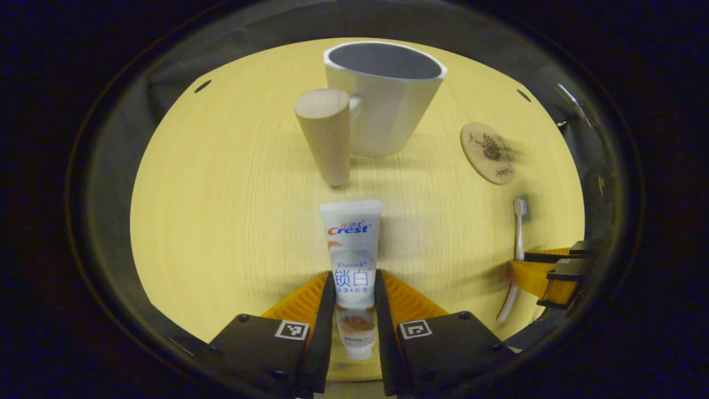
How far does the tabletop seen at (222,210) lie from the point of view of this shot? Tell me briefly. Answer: Close to 143 mm.
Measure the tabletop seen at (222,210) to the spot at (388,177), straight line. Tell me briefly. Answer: It's about 170 mm.
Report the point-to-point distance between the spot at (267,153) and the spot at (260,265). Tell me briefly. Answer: Around 122 mm.
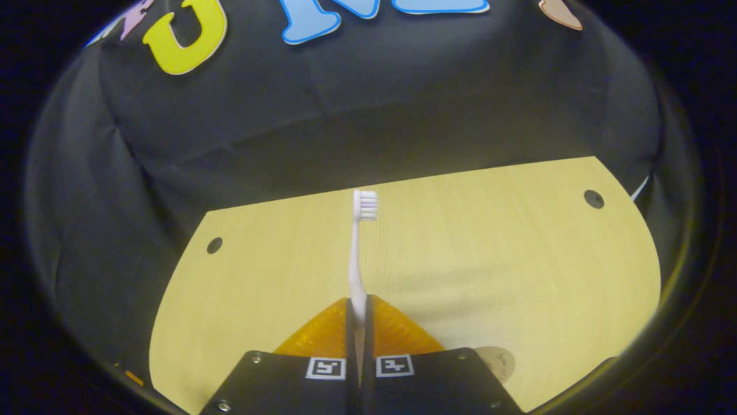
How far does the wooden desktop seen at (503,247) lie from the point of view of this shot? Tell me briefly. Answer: Close to 267 mm.
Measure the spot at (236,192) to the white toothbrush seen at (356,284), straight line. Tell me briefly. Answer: It's about 643 mm.
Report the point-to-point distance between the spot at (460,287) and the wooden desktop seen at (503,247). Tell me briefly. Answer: Around 91 mm.
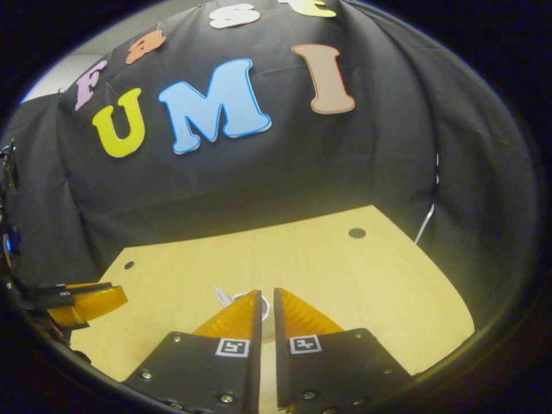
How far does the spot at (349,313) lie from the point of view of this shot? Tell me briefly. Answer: Close to 289 mm.
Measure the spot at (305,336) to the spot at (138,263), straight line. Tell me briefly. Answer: It's about 714 mm.
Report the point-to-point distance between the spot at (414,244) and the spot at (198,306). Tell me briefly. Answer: Around 583 mm.
